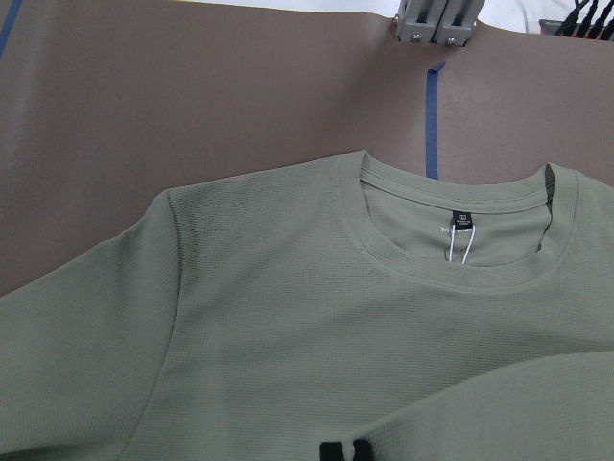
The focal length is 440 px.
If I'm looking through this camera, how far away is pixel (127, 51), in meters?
0.411
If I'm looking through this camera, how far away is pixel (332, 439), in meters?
0.303
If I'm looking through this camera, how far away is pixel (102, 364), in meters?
0.317
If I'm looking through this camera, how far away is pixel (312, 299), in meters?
0.338
